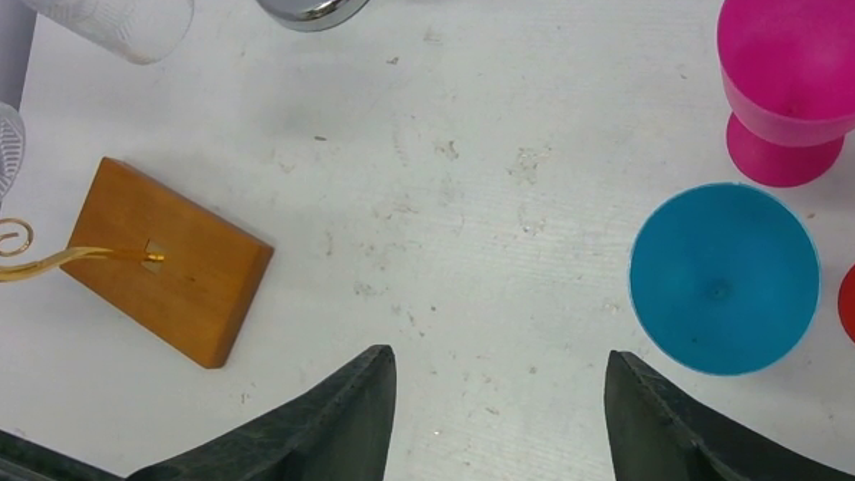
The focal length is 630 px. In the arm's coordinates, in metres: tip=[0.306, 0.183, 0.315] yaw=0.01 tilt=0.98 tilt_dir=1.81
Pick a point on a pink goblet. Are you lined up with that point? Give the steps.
Pink goblet: pixel (825, 10)
Going straight down, the gripper lands at: (648, 333)
Offset right in the picture: about 0.098 m
Offset up in the picture: about 0.144 m
Picture right, in the arm's axes = (cos(yaw), sin(yaw)) = (cos(0.01), sin(0.01)) = (1.000, 0.010)
Picture up, in the arm's axes = (-sin(yaw), cos(yaw)) = (-0.010, 1.000)
Move = offset right * picture right + offset up * picture up = 0.098 * (1.000, 0.010) + 0.144 * (-0.010, 1.000) = (0.097, 0.145) m
New position = tip + move = (0.306, 0.183) + (0.097, 0.145) = (0.403, 0.328) m
Length of the move = sqrt(0.097^2 + 0.145^2) = 0.174 m
Lined up (within 0.02 m)? 0.174 >= 0.02, so no
